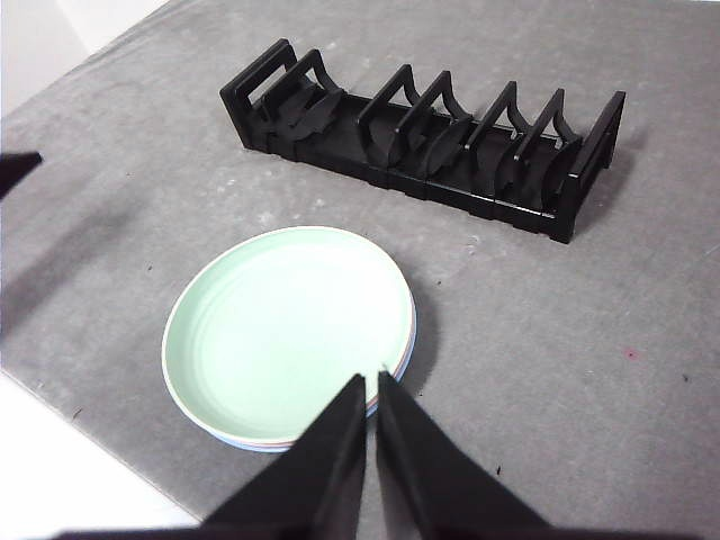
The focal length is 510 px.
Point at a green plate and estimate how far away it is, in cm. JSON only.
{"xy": [304, 308], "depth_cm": 44.7}
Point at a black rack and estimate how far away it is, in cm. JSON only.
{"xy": [519, 174], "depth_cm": 43.5}
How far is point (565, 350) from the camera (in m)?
0.389
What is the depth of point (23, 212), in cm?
63.5
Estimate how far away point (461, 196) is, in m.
0.489
